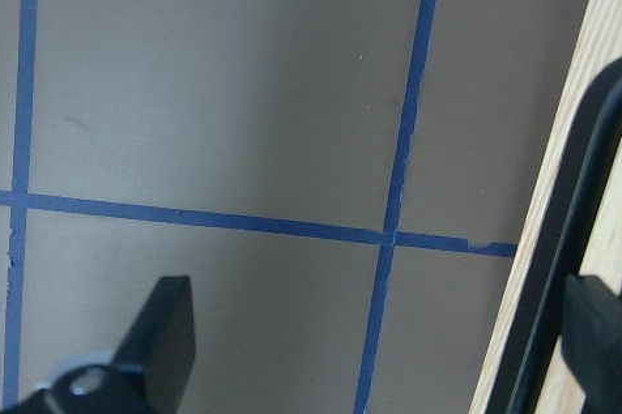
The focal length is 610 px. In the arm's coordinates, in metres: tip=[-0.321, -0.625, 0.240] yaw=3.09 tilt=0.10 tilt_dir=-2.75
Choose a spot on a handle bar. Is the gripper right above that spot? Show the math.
Handle bar: at (582, 171)
Spot straight below the gripper: (324, 141)
Offset right in the picture ≈ 0.044 m
Offset up in the picture ≈ 0.035 m (as if seen from straight overhead; perspective puts the point's pixel below the landing spot)
Picture right, in the arm's axes = (cos(yaw), sin(yaw)) = (cos(3.09), sin(3.09)) = (-0.999, 0.052)
Picture up, in the arm's axes = (-sin(yaw), cos(yaw)) = (-0.052, -0.999)
Move = offset right × picture right + offset up × picture up = 0.044 × (-0.999, 0.052) + 0.035 × (-0.052, -0.999) = (-0.046, -0.033) m
Goal = tip + move = (-0.321, -0.625) + (-0.046, -0.033) = (-0.367, -0.658) m
Distance to move = √((-0.046)² + (-0.033)²) = 0.057 m
Lined up (within 0.02 m)? 0.057 ≥ 0.02, so no
